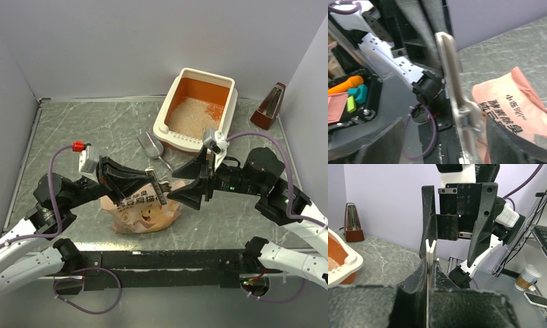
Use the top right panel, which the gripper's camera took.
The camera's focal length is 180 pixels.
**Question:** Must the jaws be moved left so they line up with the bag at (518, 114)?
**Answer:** No.

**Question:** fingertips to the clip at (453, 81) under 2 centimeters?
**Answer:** No.

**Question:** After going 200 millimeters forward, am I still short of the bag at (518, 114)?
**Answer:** No.

